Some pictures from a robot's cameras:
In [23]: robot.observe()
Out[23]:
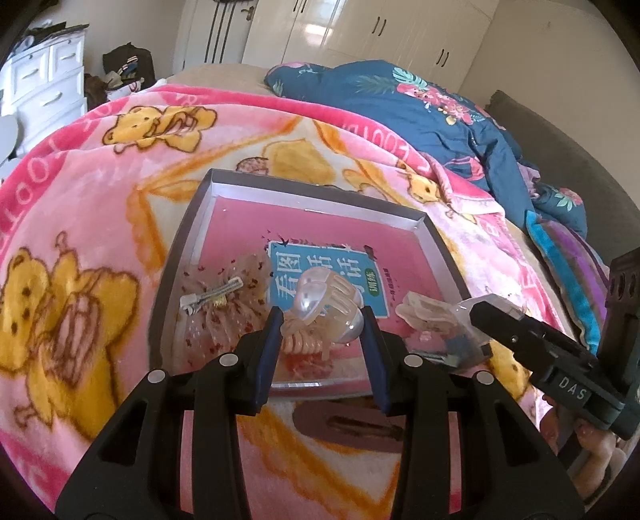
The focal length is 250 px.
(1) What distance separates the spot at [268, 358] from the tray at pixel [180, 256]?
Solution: 142 millimetres
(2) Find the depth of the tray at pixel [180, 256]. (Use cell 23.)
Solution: 183 millimetres
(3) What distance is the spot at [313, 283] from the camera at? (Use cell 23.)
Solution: 117 millimetres
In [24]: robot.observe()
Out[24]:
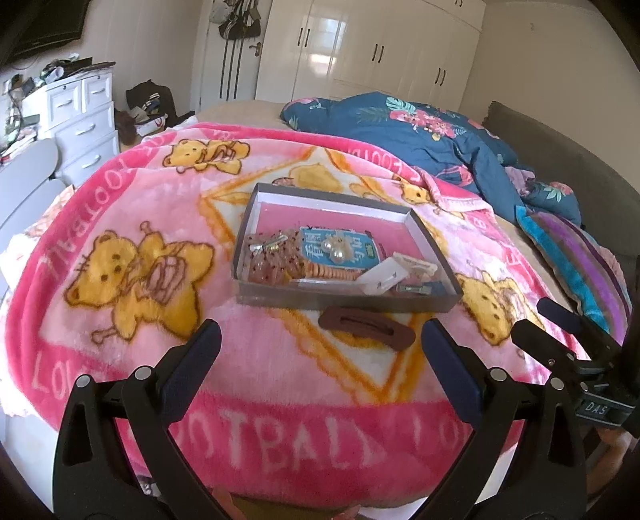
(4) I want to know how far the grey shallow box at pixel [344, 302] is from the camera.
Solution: 274 millimetres
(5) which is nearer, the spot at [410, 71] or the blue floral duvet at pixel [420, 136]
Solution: The blue floral duvet at pixel [420, 136]
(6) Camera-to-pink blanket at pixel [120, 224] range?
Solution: 299 millimetres
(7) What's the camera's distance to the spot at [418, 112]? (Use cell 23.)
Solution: 485 millimetres
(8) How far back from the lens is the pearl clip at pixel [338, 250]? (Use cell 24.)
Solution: 335 millimetres
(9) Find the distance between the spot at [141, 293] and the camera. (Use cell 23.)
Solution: 172 millimetres
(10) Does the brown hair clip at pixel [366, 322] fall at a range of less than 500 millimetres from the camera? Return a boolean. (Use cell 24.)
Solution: True
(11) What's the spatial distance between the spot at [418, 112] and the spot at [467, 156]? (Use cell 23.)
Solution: 211 millimetres
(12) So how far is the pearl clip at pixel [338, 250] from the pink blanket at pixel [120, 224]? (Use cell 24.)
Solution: 351 millimetres
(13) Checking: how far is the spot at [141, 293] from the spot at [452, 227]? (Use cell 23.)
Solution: 471 millimetres
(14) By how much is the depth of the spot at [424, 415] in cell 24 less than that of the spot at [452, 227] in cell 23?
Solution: 207 millimetres
